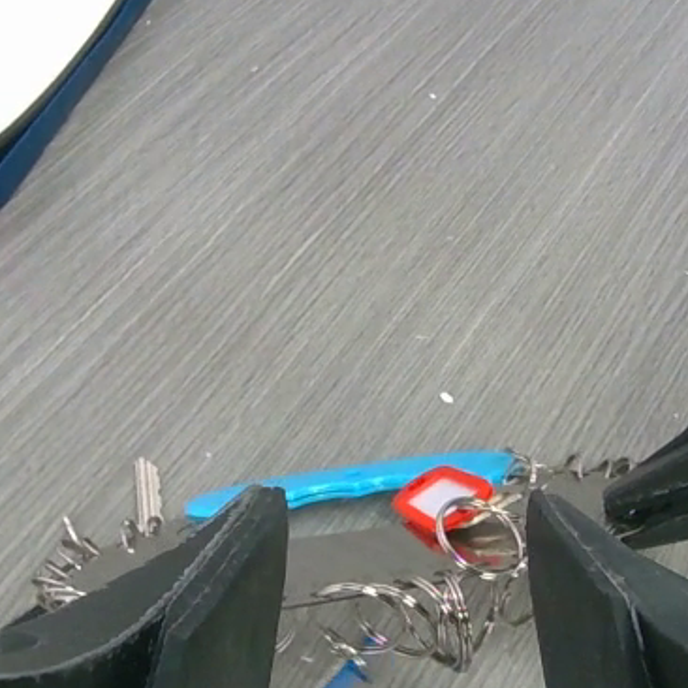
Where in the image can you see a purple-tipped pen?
not in the image

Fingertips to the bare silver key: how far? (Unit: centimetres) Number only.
15.5

